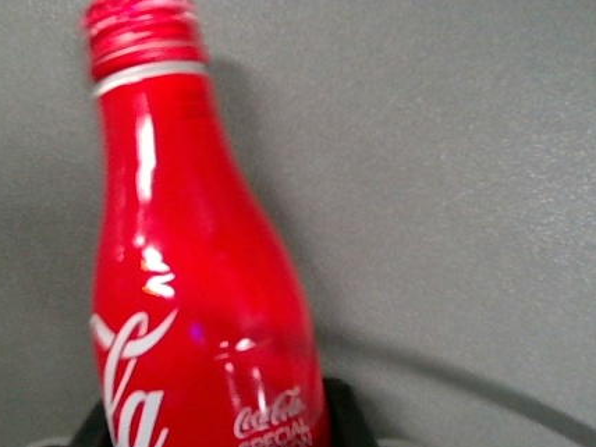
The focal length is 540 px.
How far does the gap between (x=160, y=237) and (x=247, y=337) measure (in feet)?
0.092

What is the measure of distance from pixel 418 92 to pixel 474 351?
0.075 m

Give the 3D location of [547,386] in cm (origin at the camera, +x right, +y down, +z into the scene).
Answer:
(7.0, 4.6, 15.5)

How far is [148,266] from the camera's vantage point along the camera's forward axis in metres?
0.111

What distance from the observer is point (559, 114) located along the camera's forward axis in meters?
0.153

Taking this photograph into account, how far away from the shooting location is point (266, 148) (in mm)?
155

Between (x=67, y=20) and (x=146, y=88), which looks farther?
(x=67, y=20)

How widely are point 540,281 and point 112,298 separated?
0.379 ft

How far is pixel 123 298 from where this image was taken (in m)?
0.112

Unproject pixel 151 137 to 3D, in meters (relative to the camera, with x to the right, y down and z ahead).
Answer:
(-0.032, -0.019, 0.115)

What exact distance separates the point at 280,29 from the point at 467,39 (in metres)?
0.052

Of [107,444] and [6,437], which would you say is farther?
[6,437]

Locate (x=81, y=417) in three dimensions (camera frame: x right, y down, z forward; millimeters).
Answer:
(-66, 59, 159)

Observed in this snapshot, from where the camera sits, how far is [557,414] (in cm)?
15.5

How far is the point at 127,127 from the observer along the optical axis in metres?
0.116

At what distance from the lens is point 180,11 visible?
0.123 meters

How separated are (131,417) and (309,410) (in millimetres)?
39

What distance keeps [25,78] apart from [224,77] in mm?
61

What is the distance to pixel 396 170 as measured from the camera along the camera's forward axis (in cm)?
15.4

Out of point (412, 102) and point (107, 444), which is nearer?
point (107, 444)

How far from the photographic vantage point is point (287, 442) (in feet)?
0.379
